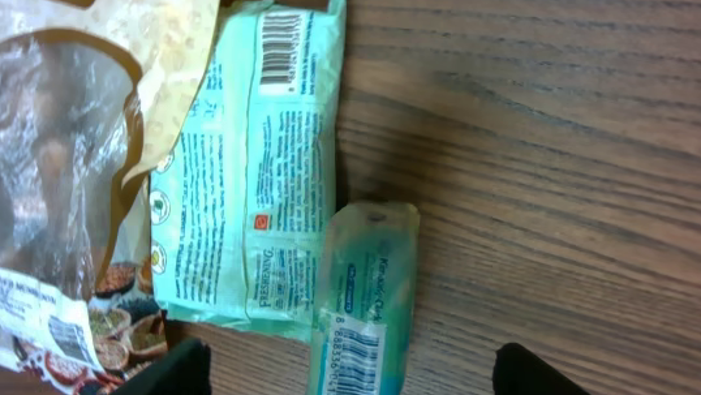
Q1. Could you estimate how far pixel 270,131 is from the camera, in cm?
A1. 14.8 centimetres.

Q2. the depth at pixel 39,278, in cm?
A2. 16.5 centimetres.

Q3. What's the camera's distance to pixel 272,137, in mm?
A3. 148 millimetres.

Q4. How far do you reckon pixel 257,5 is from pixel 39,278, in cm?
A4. 13.3 centimetres.

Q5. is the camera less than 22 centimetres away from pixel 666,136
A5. Yes.

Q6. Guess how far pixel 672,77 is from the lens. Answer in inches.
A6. 5.4 inches.

